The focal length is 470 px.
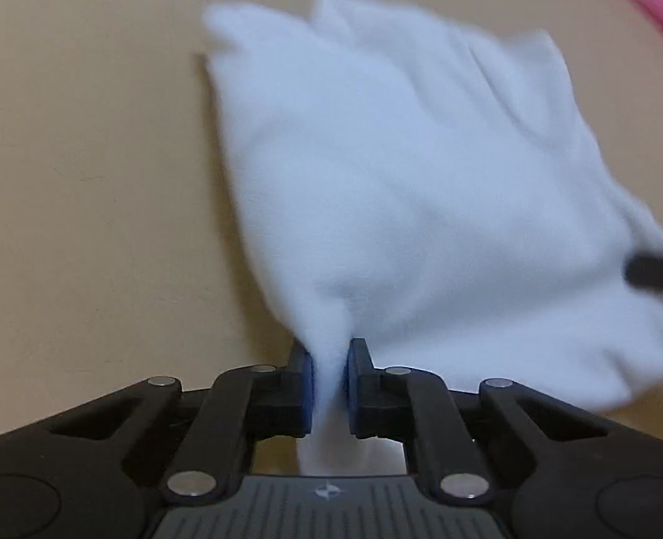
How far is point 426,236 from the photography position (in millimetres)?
173

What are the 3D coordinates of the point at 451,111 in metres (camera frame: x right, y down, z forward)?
(0.060, -0.079, 0.221)

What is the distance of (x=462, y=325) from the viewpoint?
174 millimetres

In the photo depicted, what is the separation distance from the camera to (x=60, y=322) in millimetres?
153

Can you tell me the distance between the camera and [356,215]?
0.541ft

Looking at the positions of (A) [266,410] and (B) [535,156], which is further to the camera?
(B) [535,156]

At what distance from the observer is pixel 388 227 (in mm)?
167

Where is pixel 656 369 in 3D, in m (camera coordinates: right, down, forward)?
(0.157, 0.052, 0.185)

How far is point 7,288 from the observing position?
0.495 ft

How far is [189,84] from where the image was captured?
22.6 centimetres

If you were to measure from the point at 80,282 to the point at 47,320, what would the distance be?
0.020 metres

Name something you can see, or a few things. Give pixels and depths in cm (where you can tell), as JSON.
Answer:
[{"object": "beige table", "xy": [33, 132], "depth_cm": 18.5}, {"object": "white garment", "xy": [407, 194]}]

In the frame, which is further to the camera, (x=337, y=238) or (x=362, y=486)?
(x=337, y=238)

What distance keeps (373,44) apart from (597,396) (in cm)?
20.9

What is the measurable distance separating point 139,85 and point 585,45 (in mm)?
478

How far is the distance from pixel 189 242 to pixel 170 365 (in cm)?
5.2

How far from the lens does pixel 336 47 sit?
0.225 meters

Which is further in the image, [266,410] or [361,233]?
[361,233]
